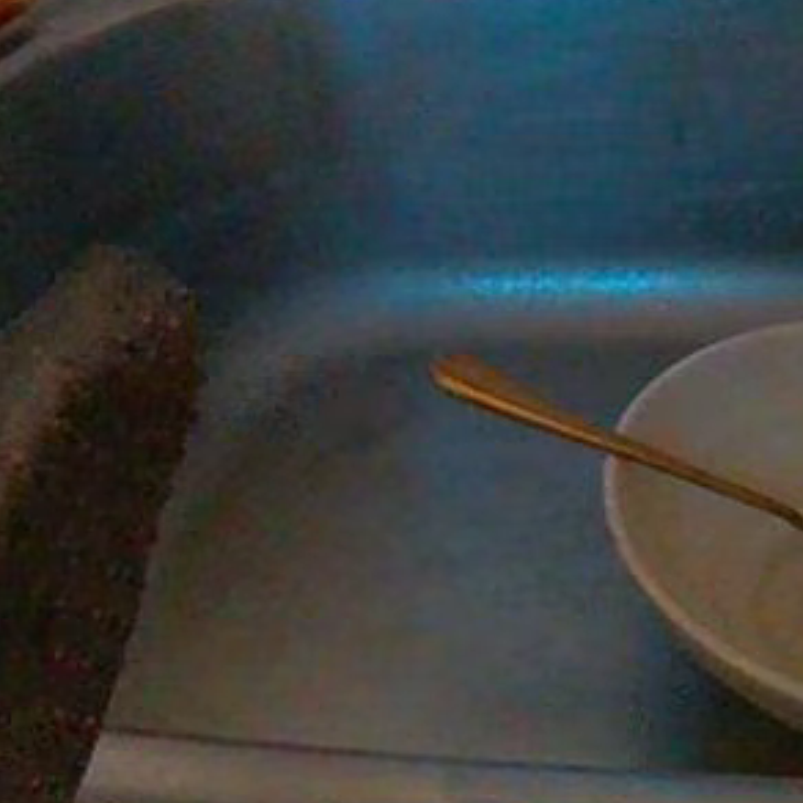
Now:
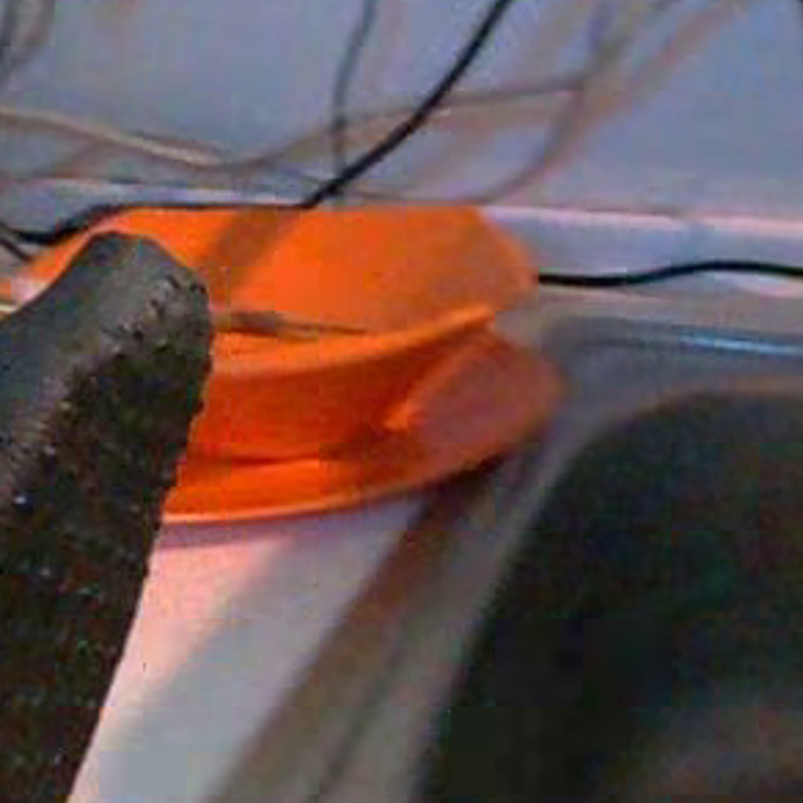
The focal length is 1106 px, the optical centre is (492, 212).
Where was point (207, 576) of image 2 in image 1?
out of view
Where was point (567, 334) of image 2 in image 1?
out of view
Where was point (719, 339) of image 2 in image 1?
out of view
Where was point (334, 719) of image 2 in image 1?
out of view
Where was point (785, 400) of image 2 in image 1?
out of view
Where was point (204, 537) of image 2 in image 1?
out of view
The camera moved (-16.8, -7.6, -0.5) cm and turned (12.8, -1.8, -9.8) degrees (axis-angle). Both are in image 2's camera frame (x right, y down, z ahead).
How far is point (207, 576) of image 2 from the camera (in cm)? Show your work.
Same point in image 1: out of view, so can't triangulate
Depth by eye ≈ 31.6 cm
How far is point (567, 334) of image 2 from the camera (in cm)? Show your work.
Same point in image 1: out of view, so can't triangulate
Depth by eye ≈ 49.0 cm
